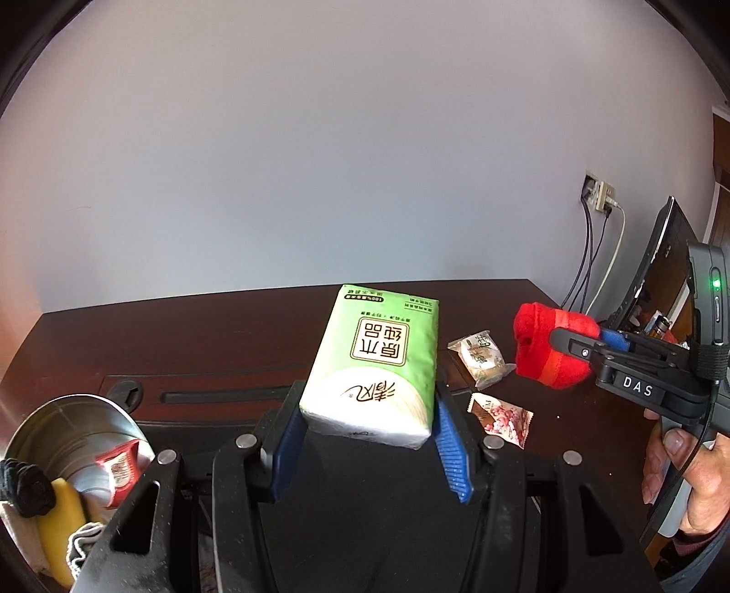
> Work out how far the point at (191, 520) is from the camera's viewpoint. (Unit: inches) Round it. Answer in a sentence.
In this image, the depth of the point at (191, 520) is roughly 2 in.
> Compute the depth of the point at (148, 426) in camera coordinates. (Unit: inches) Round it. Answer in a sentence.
Along the camera's viewing axis, the point at (148, 426) is 8 in out.
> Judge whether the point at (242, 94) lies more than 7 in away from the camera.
yes
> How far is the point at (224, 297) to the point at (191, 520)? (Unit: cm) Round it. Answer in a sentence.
Measured point to point, the point at (224, 297) and the point at (191, 520) are 42 cm apart.
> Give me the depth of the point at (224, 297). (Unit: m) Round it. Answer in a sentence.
The point at (224, 297) is at a depth of 0.42 m.
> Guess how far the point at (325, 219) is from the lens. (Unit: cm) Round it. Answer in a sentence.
From the lens, the point at (325, 219) is about 41 cm away.
